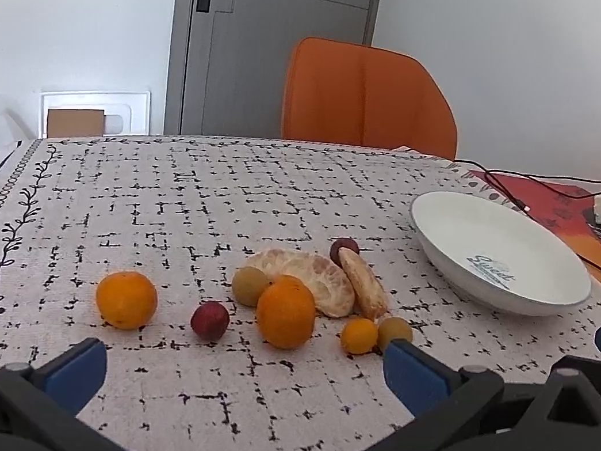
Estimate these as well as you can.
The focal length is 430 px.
Please state which is smaller in reality, the orange near (x=124, y=296) or the small dark red fruit near (x=210, y=317). Answer: the small dark red fruit
Determine if the white bowl near (x=485, y=247) sits right or left of the small dark red fruit near (x=210, y=317) in the picture. Answer: right
The brown-green fruit near (x=249, y=281) stays where it is. Does the orange near (x=124, y=296) need to be moved left or right to reach it? Answer: right
vertically in the picture, does the white bowl near (x=485, y=247) go down or up to reach the small dark red fruit near (x=210, y=317)? Answer: down
If someone dragged the white bowl near (x=485, y=247) to the orange near (x=124, y=296), would that drag bring the object closer to the camera or farther from it? Answer: closer
Which way does the white bowl near (x=485, y=247) need to move relative to the camera to reach the small dark red fruit near (x=210, y=317), farther or closer? Answer: closer
